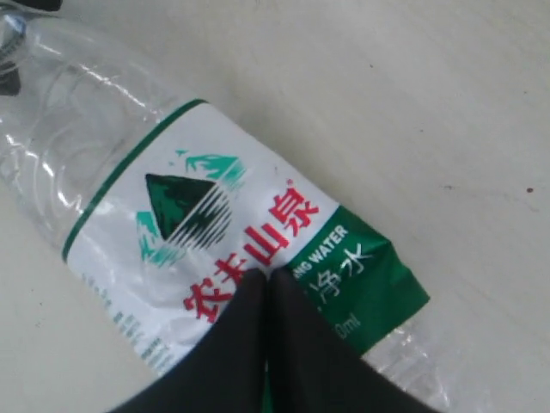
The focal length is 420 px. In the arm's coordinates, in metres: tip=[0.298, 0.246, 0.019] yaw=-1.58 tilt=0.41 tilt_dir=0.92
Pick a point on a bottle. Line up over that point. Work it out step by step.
Bottle: pixel (189, 198)
Where the gripper would land: (293, 275)
Offset right in the picture ≈ -0.023 m
Offset up in the picture ≈ 0.029 m
Picture right, in the arm's axes = (cos(yaw), sin(yaw)) = (cos(-1.58), sin(-1.58)) = (-0.009, -1.000)
Picture up, in the arm's axes = (-sin(yaw), cos(yaw)) = (1.000, -0.009)
Move = offset right × picture right + offset up × picture up = -0.023 × (-0.009, -1.000) + 0.029 × (1.000, -0.009) = (0.029, 0.023) m
Target = tip + move = (0.298, 0.246) + (0.029, 0.023) = (0.327, 0.269) m
Distance to move = √(0.029² + 0.023²) = 0.037 m
Already lined up (within 0.02 m)? 0.037 ≥ 0.02, so no
